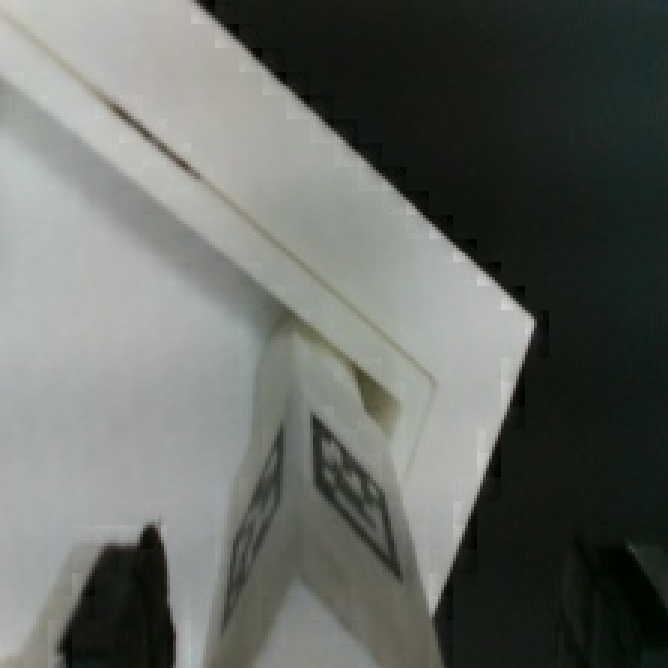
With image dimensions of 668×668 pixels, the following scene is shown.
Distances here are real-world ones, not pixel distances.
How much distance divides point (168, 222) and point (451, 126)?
0.087 m

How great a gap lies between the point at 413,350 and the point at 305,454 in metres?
0.049

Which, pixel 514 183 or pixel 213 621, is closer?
pixel 213 621

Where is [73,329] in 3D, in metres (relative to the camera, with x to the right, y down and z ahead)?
(-0.080, 0.000, 0.142)

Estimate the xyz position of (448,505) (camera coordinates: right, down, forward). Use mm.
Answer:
(31, 28, 135)

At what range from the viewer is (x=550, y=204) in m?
0.152

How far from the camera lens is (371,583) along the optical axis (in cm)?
7.7

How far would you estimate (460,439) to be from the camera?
13.2 cm

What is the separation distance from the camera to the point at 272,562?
0.073 m

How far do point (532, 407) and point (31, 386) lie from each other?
162 mm

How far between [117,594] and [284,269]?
0.200 feet

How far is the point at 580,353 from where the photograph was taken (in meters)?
0.162

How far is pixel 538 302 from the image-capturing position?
157mm

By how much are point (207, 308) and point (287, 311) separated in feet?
0.081

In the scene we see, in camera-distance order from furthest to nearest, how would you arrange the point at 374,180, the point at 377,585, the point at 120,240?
the point at 120,240 > the point at 374,180 > the point at 377,585

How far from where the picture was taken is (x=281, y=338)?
0.450 ft

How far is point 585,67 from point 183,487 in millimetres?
148

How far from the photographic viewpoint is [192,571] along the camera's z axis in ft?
0.521

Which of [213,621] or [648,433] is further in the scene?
[648,433]

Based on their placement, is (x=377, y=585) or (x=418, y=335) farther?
(x=418, y=335)

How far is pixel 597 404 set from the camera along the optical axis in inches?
6.52

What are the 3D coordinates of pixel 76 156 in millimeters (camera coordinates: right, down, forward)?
(-75, -28, 135)

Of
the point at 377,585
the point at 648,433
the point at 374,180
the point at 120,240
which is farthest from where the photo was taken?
the point at 648,433
